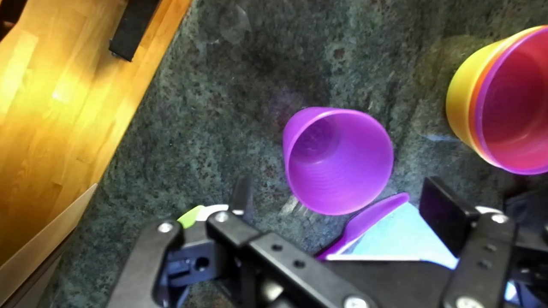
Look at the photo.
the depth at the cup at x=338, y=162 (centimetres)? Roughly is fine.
It's roughly 29 cm from the lens.
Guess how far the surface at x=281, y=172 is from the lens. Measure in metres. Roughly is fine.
Depth: 0.30 m.
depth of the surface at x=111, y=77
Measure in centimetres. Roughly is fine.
About 111 cm.
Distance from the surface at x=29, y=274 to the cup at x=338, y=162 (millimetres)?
~733 mm
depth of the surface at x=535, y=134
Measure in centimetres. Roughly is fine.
29 cm.
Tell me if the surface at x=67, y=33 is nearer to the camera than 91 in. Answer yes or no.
yes
